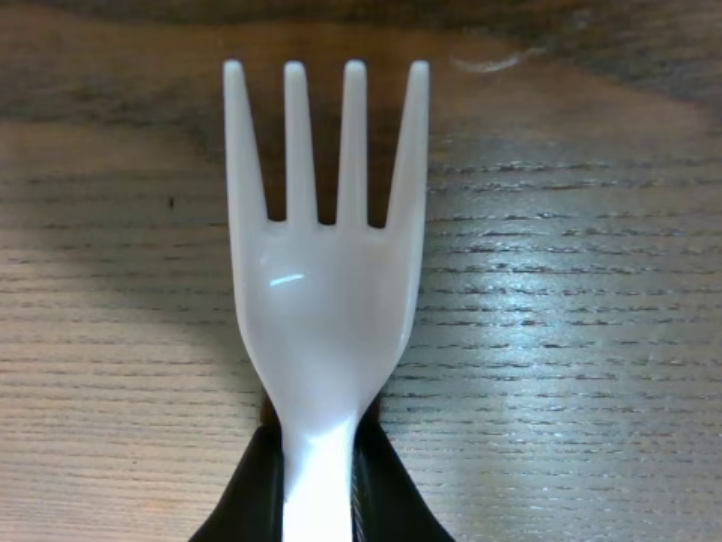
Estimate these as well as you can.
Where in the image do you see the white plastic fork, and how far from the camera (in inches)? x=325, y=315, 2.9 inches
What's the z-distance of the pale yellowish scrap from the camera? Not in view
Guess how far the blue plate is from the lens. No blue plate visible
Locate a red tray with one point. Can't see any red tray
